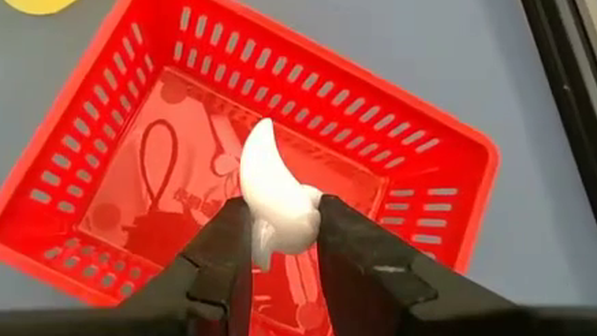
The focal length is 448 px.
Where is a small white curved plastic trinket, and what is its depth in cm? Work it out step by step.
Pixel: (272, 189)
Edges: (244, 197), (311, 185)
Size in pixels = √((311 − 244)² + (197 − 185)²) = 68 px
Real size ≈ 1.7 cm
Depth = focal length × real size ÷ size in pixels = 448 × 1.7 ÷ 68 = 11.2 cm
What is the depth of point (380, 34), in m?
0.237
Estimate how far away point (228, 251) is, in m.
0.076
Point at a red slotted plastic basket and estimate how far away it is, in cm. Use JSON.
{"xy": [77, 178], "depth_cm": 17.2}
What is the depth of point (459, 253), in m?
0.159
